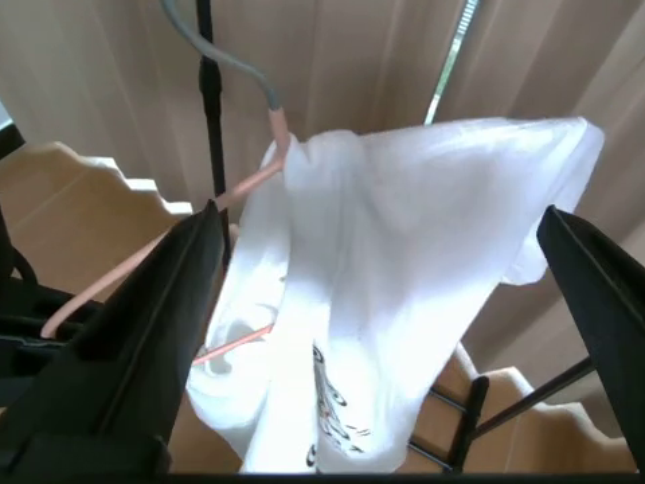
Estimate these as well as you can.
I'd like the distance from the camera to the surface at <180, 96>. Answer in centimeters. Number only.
61.3
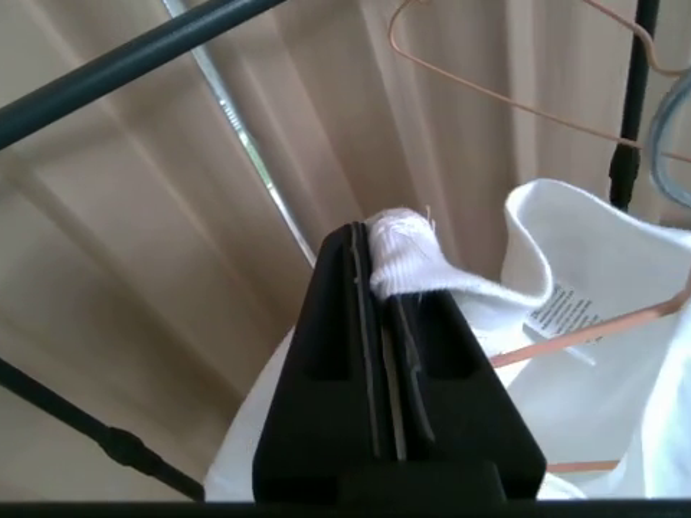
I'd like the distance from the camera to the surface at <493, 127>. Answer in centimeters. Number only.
75.2
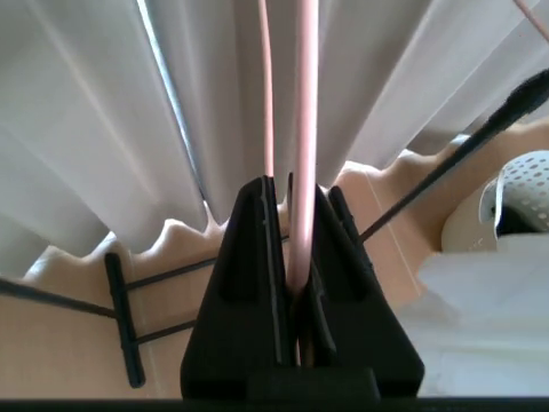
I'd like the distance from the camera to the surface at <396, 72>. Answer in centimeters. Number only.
66.8
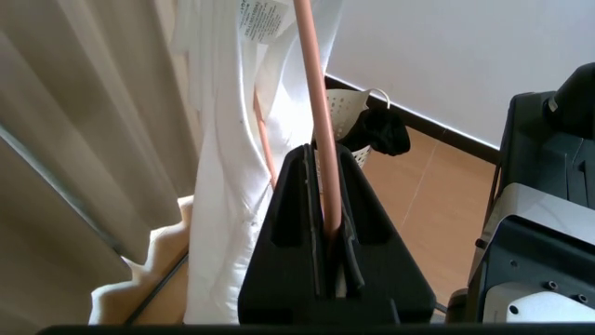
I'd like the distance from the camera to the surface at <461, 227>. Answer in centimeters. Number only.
131.9
